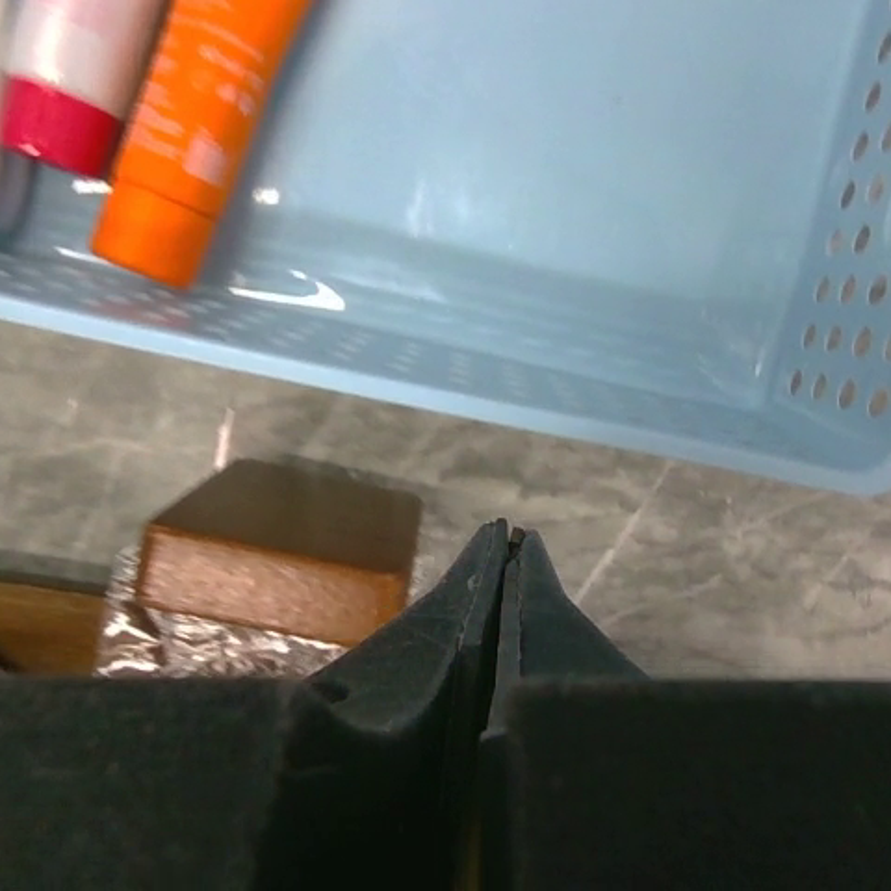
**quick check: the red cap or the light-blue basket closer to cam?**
red cap

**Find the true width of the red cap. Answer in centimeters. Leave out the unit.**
1.9

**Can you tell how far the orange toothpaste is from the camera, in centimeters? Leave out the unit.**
21.8

